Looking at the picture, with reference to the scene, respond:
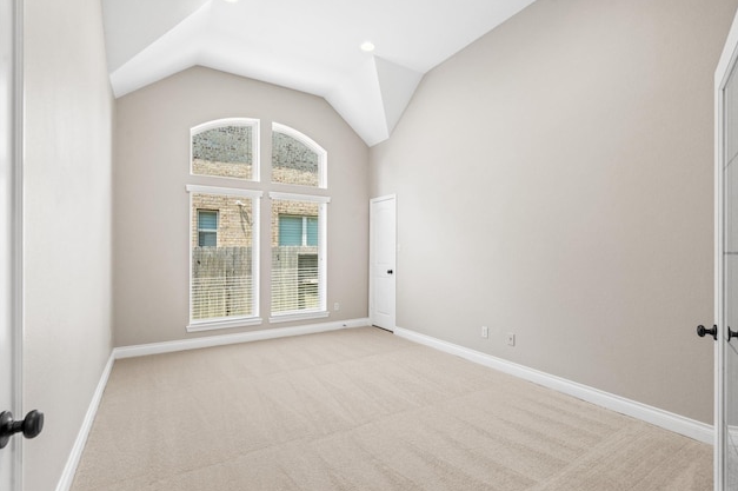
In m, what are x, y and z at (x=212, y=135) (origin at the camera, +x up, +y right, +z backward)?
(1.50, -2.15, -4.95)

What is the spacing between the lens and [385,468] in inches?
83.5

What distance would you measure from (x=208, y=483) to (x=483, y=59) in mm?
4562

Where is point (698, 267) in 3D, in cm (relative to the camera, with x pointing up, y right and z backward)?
(-16, 227, -246)

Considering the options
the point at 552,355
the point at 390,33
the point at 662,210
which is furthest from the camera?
the point at 390,33

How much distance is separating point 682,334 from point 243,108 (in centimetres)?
537

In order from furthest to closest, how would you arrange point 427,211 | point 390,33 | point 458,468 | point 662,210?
point 427,211
point 390,33
point 662,210
point 458,468

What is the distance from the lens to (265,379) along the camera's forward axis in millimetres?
3557

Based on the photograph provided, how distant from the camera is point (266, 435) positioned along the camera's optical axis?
2.50 metres

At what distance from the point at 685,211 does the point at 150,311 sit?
5359mm

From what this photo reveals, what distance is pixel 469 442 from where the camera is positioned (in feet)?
7.87

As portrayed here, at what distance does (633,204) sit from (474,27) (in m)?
2.54

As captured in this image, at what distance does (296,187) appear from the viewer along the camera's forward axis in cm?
546

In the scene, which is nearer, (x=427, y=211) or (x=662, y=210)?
(x=662, y=210)

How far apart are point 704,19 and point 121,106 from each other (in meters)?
5.50

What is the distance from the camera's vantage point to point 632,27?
2806 mm

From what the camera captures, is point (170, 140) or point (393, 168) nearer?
point (170, 140)

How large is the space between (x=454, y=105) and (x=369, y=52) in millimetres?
1261

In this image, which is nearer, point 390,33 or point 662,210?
point 662,210

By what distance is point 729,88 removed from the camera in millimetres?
1539

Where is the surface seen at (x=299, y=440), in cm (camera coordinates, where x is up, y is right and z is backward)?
(-132, -47, -243)

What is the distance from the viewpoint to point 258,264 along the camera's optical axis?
515 cm

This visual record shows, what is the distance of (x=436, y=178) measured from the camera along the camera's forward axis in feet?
15.5
